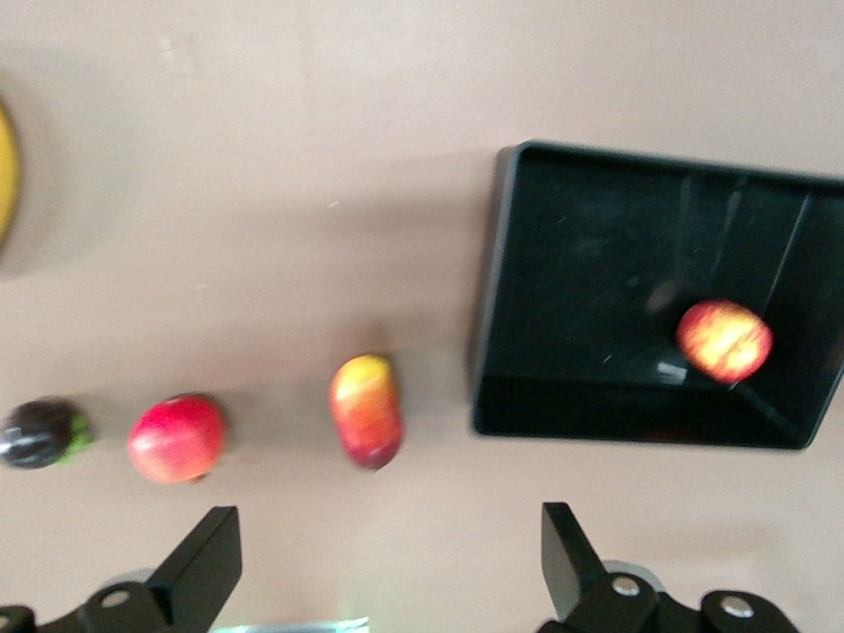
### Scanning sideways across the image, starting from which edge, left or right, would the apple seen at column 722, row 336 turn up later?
left

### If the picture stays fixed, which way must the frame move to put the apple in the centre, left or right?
right

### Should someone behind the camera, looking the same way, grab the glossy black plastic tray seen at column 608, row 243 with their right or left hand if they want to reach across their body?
left

